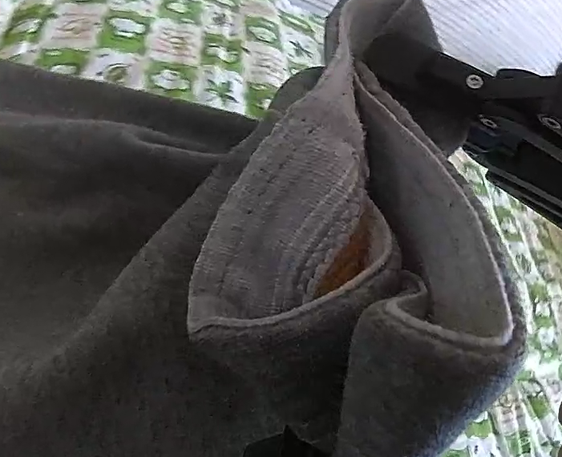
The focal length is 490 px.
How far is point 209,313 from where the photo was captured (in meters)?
0.086

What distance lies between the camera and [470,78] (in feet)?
0.431

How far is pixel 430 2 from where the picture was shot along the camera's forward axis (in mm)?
556

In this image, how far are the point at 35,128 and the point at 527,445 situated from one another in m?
0.375

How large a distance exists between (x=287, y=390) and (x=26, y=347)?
12.7cm

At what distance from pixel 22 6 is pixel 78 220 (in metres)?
0.228

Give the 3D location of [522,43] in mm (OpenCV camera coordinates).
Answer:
(341, -278, 623)

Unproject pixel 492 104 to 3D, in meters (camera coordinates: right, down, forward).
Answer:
(0.059, -0.036, 0.129)

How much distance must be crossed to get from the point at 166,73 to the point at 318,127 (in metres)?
0.269

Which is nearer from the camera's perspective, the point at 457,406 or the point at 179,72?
the point at 457,406

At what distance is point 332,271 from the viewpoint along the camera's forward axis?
0.289 ft

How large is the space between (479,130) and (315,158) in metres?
0.076

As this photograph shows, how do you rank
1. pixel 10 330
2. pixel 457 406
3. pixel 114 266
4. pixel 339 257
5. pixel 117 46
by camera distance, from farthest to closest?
1. pixel 117 46
2. pixel 114 266
3. pixel 10 330
4. pixel 339 257
5. pixel 457 406

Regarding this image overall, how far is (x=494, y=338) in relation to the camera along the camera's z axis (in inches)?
2.56

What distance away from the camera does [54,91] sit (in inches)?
9.89

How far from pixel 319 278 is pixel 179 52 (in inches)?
12.12

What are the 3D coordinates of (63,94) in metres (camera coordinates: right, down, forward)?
(-0.123, -0.077, 0.253)

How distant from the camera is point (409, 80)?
136mm

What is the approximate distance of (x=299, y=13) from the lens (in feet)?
1.571

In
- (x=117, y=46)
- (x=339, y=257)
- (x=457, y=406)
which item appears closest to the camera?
(x=457, y=406)

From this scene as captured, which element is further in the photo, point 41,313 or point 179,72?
point 179,72

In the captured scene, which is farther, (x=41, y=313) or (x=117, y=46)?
(x=117, y=46)

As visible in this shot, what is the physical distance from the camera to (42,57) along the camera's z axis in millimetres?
298
